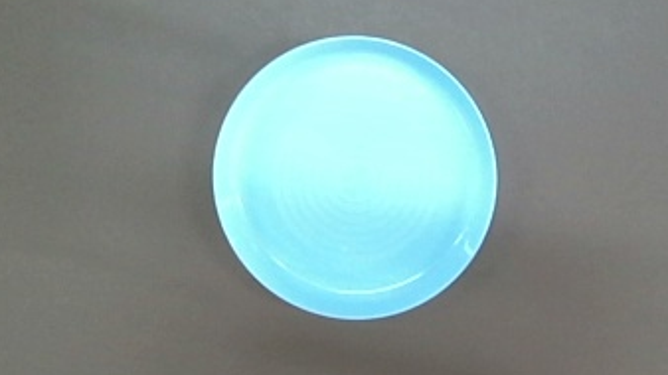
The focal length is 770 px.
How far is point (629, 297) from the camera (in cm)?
53.7
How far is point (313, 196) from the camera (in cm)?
51.5
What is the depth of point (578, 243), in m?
0.527
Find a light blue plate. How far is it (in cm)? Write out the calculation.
Pixel: (354, 166)
Edge pixels: (354, 36), (354, 318)
Apparent size = 318 - 36 = 282 px
Real size ≈ 18.4 cm
Distance from the camera = focal length · real size / apparent size = 770 · 18.4 / 282 = 50.2 cm
